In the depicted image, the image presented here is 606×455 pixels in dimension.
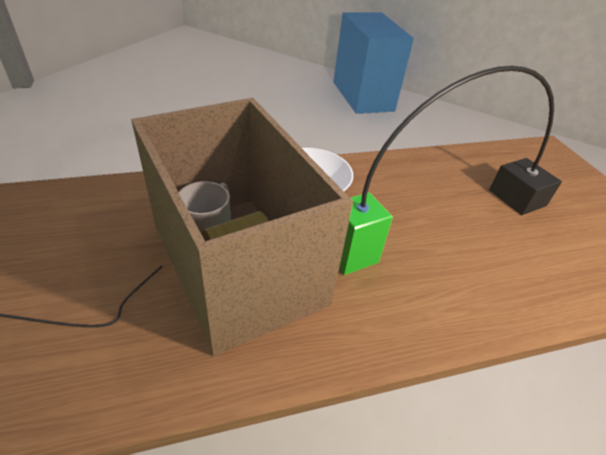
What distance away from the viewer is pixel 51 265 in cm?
68.1

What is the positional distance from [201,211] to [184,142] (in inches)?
5.24

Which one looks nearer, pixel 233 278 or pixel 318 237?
pixel 233 278

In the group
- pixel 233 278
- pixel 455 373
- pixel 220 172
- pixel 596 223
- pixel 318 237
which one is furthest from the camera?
pixel 596 223

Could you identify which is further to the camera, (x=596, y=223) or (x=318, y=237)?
(x=596, y=223)

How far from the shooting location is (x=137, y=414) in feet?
1.711

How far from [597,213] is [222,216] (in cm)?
81.1

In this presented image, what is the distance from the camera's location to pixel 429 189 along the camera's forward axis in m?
0.920

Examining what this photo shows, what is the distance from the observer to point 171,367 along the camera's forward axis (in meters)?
0.571

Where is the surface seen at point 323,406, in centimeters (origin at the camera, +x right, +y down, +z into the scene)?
(2.8, 24.8, 57.2)

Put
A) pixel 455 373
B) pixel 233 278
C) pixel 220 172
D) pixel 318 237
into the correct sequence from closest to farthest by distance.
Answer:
pixel 233 278 → pixel 318 237 → pixel 455 373 → pixel 220 172

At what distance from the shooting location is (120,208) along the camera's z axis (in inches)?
31.32

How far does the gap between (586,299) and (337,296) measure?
1.449ft

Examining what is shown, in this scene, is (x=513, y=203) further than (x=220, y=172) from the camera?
Yes

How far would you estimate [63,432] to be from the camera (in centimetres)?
50.0

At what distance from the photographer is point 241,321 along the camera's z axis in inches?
22.27

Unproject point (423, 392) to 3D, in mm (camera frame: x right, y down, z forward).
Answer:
(409, 560, 1394)

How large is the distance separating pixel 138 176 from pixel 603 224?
0.994m

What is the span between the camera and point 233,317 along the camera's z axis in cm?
54.8

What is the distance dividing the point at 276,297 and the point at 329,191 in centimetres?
16.2

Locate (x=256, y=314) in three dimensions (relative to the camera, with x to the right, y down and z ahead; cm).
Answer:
(-6.5, 12.0, 57.2)

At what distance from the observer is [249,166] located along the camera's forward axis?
0.778 m

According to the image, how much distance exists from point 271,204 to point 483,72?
1.324 ft
